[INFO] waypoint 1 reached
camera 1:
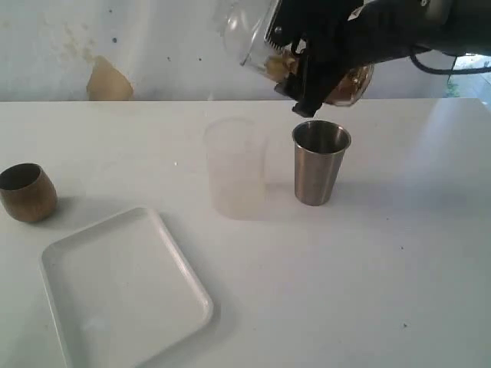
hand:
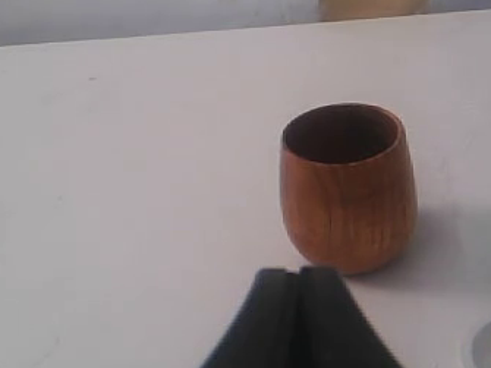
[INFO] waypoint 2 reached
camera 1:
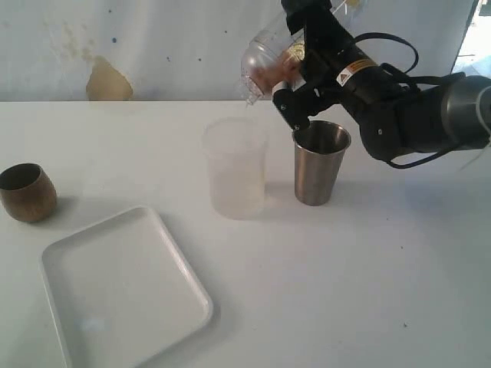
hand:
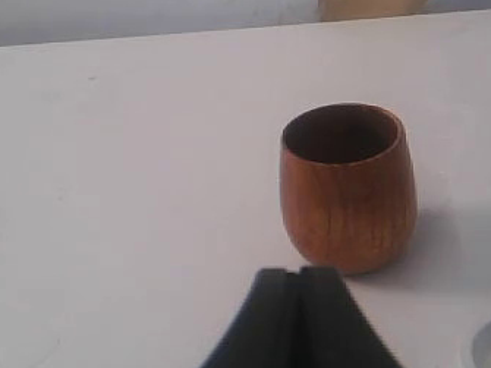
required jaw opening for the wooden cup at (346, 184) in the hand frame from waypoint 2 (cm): 7.2
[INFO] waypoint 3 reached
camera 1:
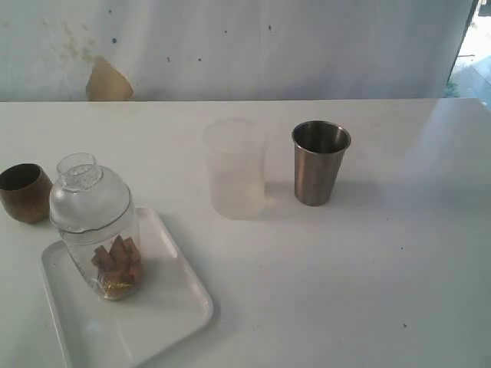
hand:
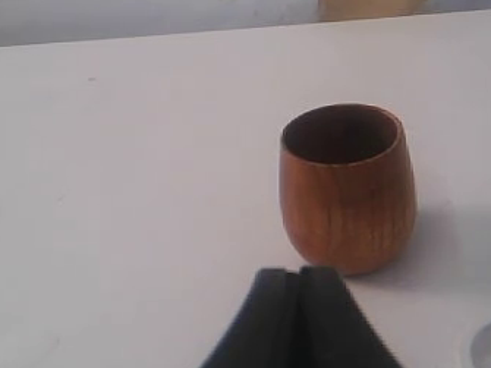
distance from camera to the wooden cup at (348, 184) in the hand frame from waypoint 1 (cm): 35.9
